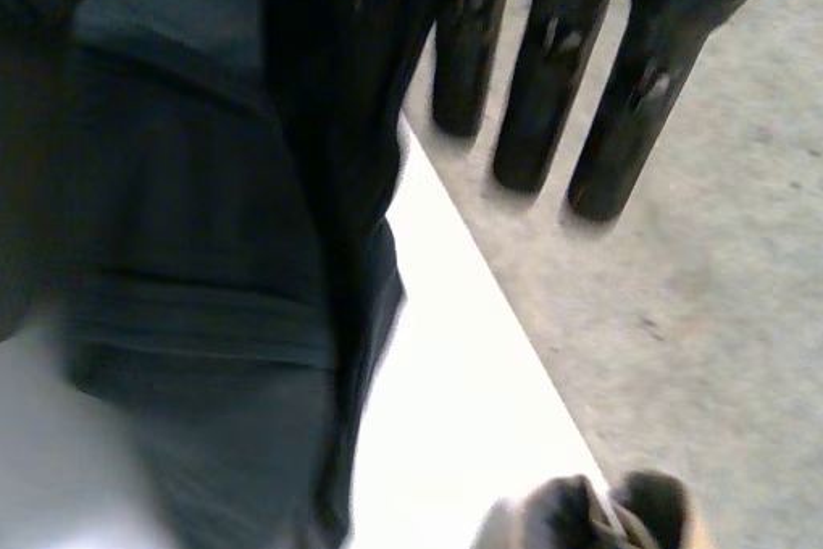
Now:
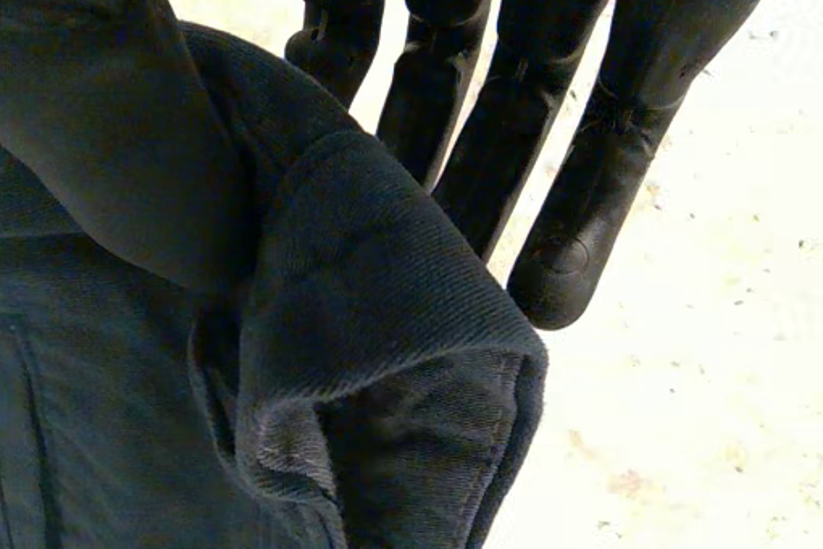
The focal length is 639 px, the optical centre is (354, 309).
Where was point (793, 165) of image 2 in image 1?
out of view
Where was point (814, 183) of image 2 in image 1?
out of view
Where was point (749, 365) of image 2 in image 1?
out of view
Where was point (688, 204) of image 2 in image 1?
out of view
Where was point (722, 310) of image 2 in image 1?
out of view
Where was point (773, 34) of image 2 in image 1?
out of view
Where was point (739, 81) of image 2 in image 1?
out of view
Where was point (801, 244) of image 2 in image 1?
out of view
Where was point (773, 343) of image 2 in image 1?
out of view
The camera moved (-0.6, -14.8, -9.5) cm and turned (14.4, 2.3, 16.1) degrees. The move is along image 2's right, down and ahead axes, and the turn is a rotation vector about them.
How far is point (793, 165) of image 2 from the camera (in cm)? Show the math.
In image 1: out of view, so can't triangulate
Estimated depth ≈ 60.3 cm
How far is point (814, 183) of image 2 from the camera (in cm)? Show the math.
In image 1: out of view, so can't triangulate
Estimated depth ≈ 59.8 cm
